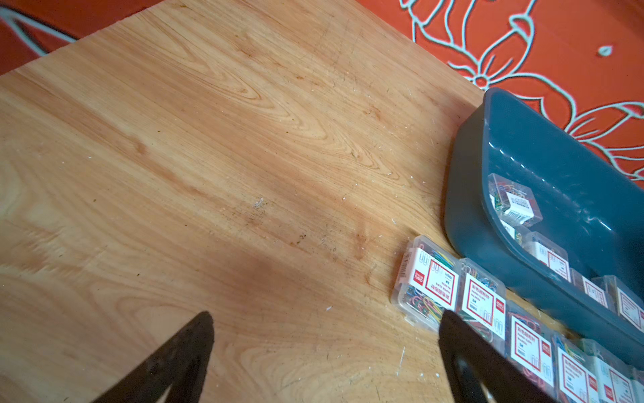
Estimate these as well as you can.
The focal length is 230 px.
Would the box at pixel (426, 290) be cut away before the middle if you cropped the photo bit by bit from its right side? yes
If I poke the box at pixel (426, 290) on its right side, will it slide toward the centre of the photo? yes
